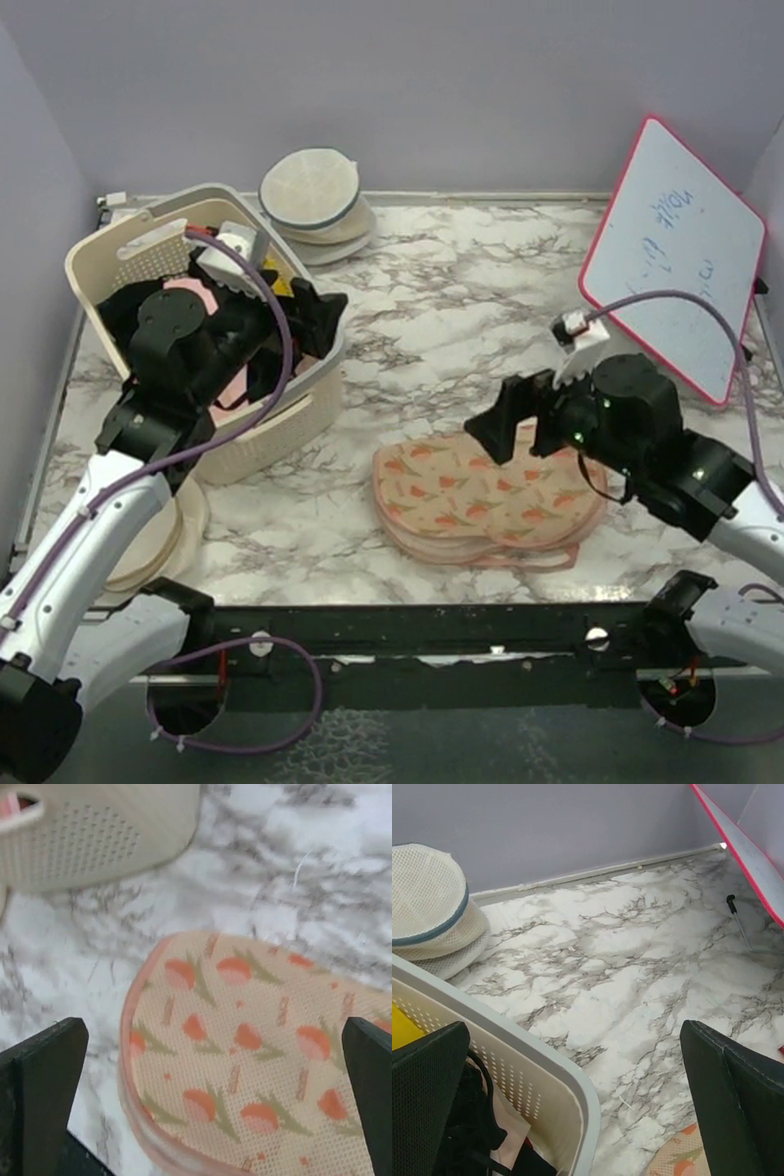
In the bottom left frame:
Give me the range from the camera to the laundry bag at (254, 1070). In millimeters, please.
320 mm
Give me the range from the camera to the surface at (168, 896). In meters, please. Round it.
0.41 m
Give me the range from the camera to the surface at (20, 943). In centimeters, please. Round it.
49 cm
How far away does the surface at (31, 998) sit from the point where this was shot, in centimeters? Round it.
46 cm
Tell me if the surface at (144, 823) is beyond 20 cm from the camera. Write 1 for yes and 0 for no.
1
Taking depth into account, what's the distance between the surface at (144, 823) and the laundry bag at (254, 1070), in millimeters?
216 mm
